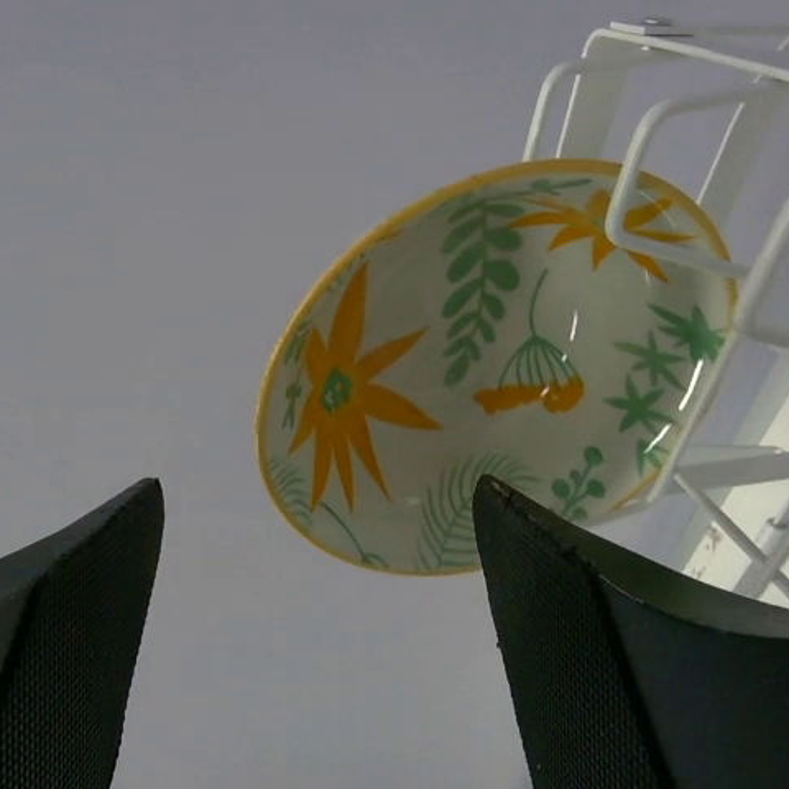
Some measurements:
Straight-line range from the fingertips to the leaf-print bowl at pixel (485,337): 8.4 centimeters.
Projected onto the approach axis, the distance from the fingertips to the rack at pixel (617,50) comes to 9.7 centimeters.
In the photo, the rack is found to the right of the gripper.
